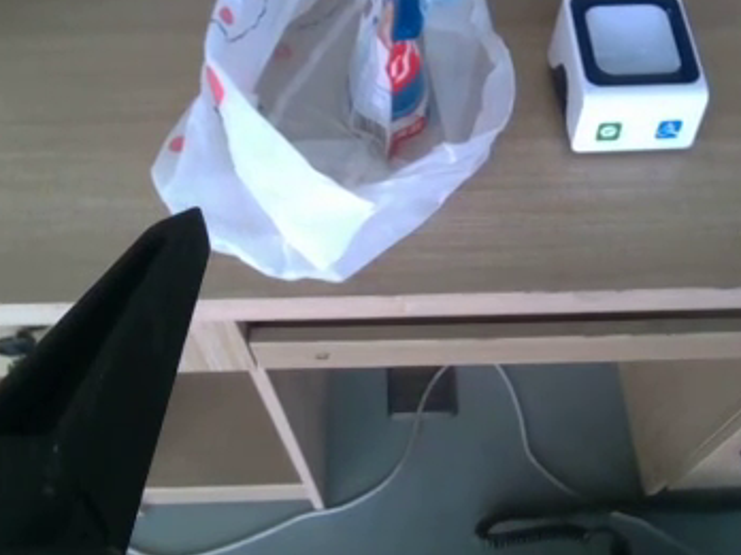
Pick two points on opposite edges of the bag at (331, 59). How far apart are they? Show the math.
Real size ≈ 18.6 cm
Edges: (211, 15), (504, 124)
Apparent size = √((504 - 211)² + (124 - 15)²) = 313 px
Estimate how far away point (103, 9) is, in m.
0.589
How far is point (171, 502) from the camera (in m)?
1.015
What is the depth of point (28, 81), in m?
0.541
